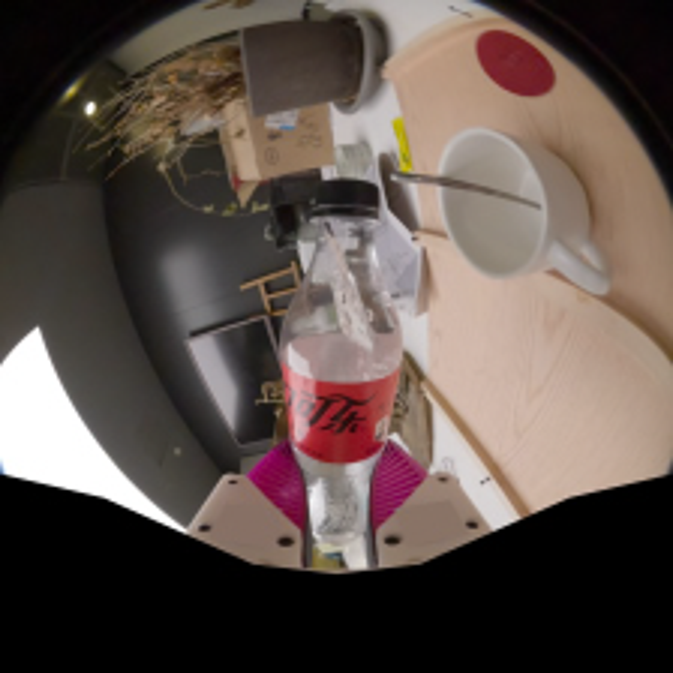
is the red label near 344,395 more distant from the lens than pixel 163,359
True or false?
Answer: False.
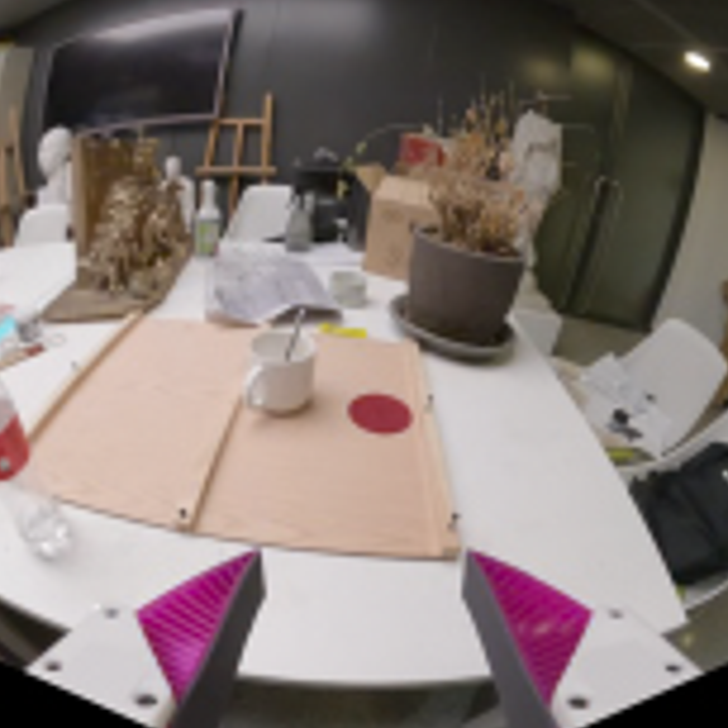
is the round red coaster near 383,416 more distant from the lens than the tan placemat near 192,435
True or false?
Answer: True.
